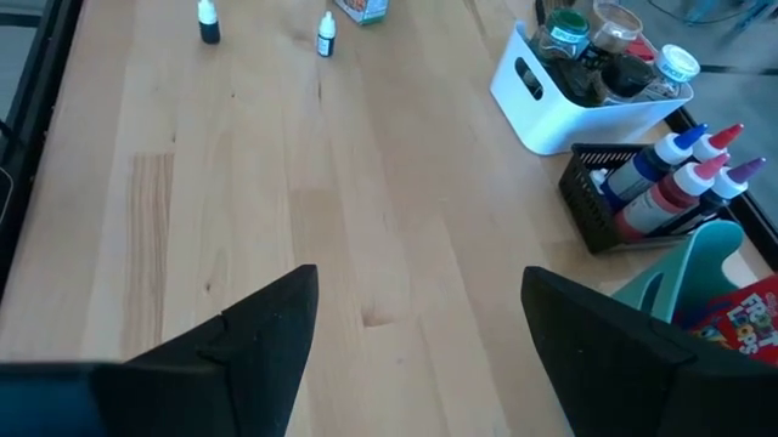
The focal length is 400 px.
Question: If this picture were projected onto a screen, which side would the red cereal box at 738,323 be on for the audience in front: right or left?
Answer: right

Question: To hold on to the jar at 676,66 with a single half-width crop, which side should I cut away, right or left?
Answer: left

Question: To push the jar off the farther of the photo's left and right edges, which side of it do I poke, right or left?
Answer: right

